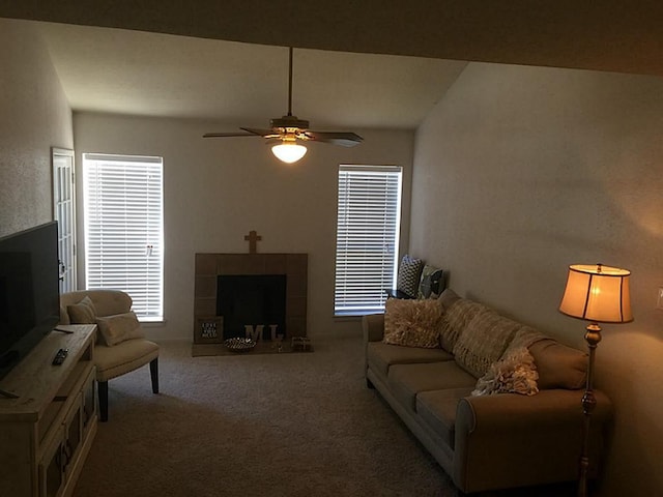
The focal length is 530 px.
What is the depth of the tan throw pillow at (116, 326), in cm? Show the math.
Edge pixels: (98, 332), (140, 324)
True size ≈ 34.5 cm
Apparent size = sqrt((140 - 98)^2 + (332 - 324)^2) = 43 px
Depth = focal length * true size / apparent size = 530 * 34.5 / 43 = 425.2 cm
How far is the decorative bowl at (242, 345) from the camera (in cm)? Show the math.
Edge pixels: (224, 344), (256, 344)
True size ≈ 34.1 cm
Apparent size = 256 - 224 = 32 px
Depth = focal length * true size / apparent size = 530 * 34.1 / 32 = 564.8 cm
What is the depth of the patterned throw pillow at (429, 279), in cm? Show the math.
Edge pixels: (428, 264), (428, 297)
True size ≈ 33.2 cm
Apparent size = 297 - 264 = 33 px
Depth = focal length * true size / apparent size = 530 * 33.2 / 33 = 533.2 cm
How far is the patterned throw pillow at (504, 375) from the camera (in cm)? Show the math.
Edge pixels: (472, 391), (538, 391)
True size ≈ 39.3 cm
Apparent size = 538 - 472 = 66 px
Depth = focal length * true size / apparent size = 530 * 39.3 / 66 = 315.6 cm
